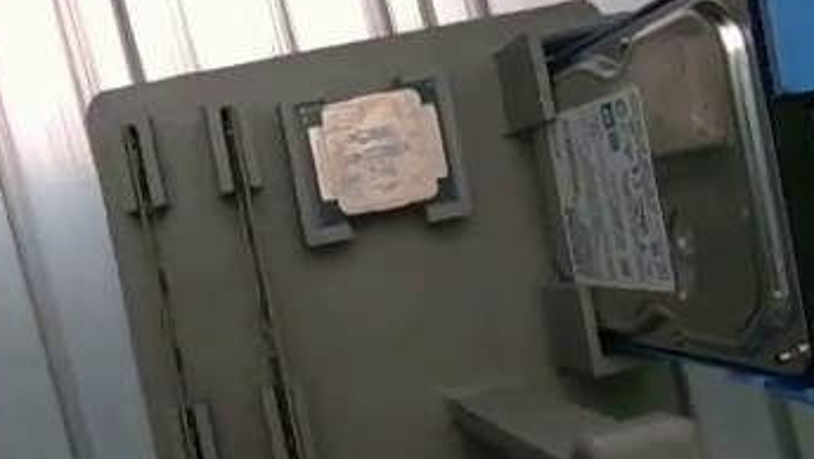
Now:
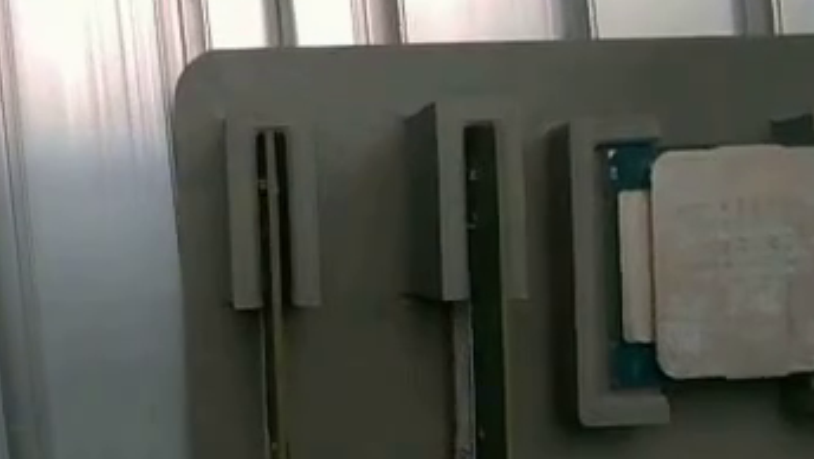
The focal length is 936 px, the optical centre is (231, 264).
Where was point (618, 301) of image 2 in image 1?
[317, 182]
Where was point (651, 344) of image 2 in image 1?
[336, 200]
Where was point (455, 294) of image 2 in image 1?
[228, 187]
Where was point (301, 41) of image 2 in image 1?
[147, 80]
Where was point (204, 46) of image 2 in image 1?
[98, 91]
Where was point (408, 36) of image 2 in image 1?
[201, 67]
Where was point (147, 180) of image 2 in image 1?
[81, 161]
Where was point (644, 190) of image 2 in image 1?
[320, 125]
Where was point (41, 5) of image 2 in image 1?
[14, 82]
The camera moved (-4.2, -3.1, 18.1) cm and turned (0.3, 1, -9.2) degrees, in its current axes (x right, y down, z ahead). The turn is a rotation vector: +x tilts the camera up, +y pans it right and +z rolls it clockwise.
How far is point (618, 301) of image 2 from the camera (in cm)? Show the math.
Match in image 1: (317, 182)
Lens distortion: small
Corrected for the turn = (317, 182) rotated by (-0.3, -1, 9.2) degrees = (312, 201)
Shift in x = 312 - 618 = -306 px
Pixels from centre = 312 - 231 = 81 px
Depth = (focal length × move right - pixels from centre × move ahead) / shift = (936 × (-4.2) - 81 × 18.1) / (-306) = (-3931.2 - 1466.1) / (-306) = -5397.3 / (-306) = 17.6 cm
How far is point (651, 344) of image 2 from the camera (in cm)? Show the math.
Match in image 1: (336, 200)
Lens distortion: small
Corrected for the turn = (336, 200) rotated by (-0.3, -1, 9.2) degrees = (328, 221)
Shift in x = 328 - 651 = -323 px
Pixels from centre = 328 - 231 = 97 px
Depth = (focal length × move right - pixels from centre × move ahead) / shift = (936 × (-4.2) - 97 × 18.1) / (-323) = (-3931.2 - 1755.7) / (-323) = -5686.9 / (-323) = 17.6 cm
